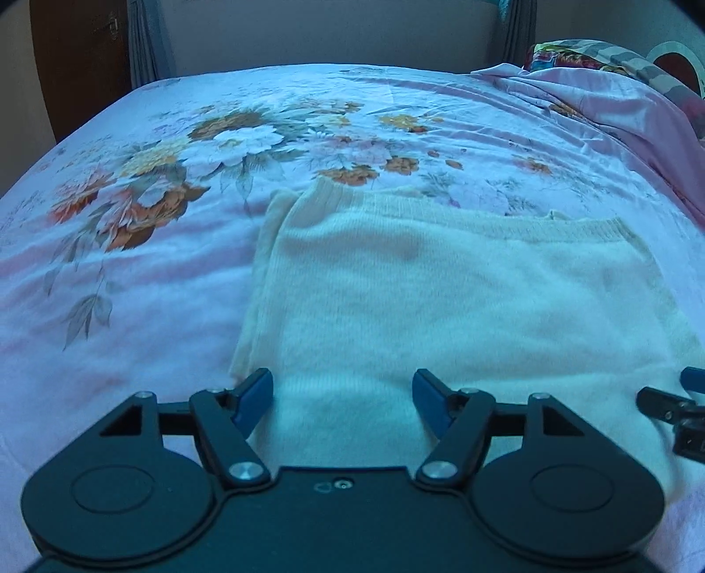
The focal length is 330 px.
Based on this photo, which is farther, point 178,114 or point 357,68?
point 357,68

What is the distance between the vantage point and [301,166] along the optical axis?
0.322 meters

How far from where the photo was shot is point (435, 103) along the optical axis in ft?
1.708

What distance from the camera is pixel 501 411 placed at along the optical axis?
92mm

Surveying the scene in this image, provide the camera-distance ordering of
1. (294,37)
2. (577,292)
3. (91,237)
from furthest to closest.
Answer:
(294,37) → (91,237) → (577,292)

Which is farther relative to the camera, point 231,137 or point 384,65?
point 384,65

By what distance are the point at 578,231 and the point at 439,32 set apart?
1.629 m

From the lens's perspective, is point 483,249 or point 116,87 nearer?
point 483,249

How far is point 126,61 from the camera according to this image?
1146 millimetres

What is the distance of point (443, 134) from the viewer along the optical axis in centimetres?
41.4

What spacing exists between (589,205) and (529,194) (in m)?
0.095

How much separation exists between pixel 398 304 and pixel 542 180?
300 millimetres

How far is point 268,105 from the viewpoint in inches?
19.58

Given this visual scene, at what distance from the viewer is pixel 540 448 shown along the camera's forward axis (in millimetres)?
60

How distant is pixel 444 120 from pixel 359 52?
128.4 cm

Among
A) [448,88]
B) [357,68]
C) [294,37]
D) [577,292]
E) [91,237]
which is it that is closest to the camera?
[577,292]

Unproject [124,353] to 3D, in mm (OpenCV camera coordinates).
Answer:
(-146, 36, 180)

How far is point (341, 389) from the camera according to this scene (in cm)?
15.9

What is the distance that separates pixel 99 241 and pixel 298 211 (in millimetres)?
210

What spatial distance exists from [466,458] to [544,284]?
20.9cm

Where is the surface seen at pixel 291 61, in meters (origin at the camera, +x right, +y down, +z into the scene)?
(-0.269, -1.203, 1.337)

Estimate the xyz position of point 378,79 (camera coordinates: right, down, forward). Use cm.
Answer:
(7.9, -50.6, 63.4)

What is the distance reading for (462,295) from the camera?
20.8 cm
